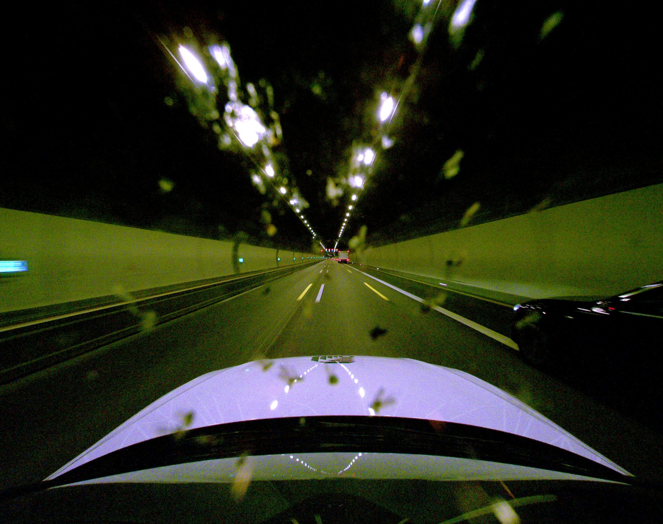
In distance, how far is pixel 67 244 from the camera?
369 inches

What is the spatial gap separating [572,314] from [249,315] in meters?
6.37

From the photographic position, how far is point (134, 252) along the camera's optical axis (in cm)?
1263

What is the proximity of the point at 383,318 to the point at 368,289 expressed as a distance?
6.07 metres

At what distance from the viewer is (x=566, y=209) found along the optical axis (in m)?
7.86

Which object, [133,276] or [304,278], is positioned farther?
[304,278]

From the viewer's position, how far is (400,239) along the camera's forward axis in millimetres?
26179

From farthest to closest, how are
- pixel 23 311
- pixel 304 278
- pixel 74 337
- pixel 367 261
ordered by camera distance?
pixel 367 261 > pixel 304 278 > pixel 23 311 > pixel 74 337

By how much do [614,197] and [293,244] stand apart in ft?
180

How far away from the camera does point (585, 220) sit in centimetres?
740

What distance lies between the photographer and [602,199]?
6.80 m

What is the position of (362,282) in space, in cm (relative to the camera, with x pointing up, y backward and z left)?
(-122, -1608, -189)

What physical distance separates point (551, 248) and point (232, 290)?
11.7 m

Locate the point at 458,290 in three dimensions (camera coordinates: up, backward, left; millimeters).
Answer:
(-1226, -11623, -5588)

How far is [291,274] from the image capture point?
24494mm

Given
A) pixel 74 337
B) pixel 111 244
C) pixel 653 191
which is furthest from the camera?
pixel 111 244

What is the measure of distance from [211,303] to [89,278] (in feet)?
18.1

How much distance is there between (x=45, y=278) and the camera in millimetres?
8652

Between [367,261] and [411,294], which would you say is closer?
[411,294]

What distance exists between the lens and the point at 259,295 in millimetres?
10747

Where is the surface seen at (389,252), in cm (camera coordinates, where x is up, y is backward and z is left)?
(122, -3281, -724)

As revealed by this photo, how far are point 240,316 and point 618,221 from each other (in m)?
9.85

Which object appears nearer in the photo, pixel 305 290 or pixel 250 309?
pixel 250 309
